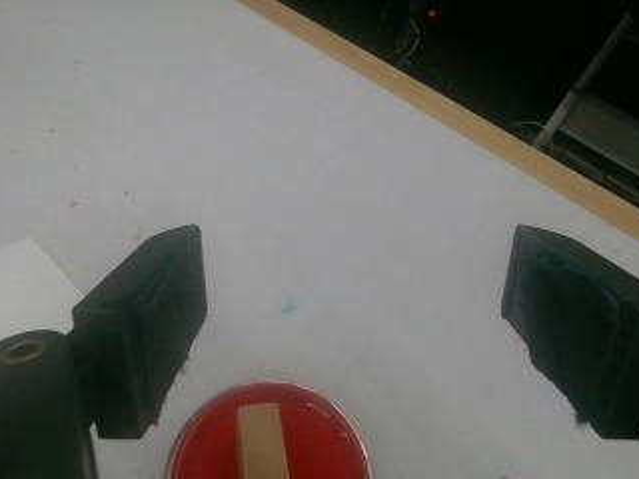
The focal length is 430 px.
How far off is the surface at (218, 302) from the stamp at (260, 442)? 0.091 m
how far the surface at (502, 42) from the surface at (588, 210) 1.387 m
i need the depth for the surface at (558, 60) 1.409 m
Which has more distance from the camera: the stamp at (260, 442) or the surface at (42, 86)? the surface at (42, 86)
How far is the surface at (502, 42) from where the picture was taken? 1.515 m
